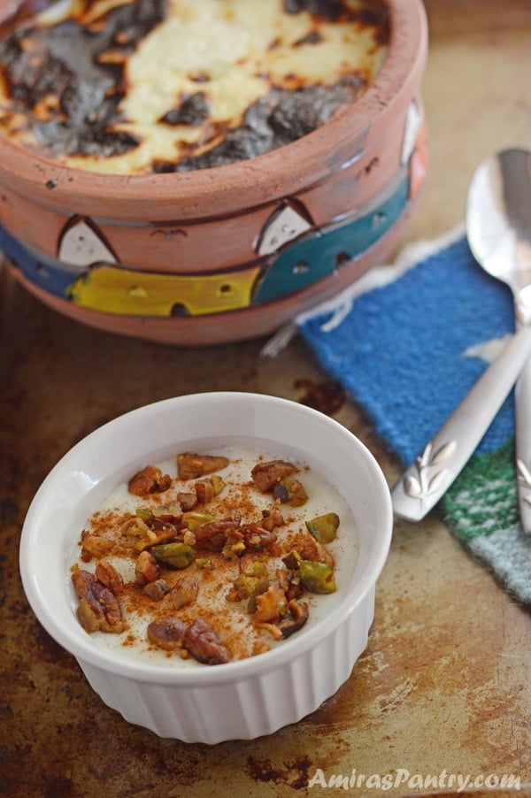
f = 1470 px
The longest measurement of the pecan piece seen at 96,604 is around 1.8cm.
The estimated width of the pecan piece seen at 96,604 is 1.0cm.
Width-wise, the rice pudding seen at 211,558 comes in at 7.4cm.
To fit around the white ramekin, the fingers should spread 9.3cm.
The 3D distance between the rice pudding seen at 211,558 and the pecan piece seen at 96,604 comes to 3.3cm.
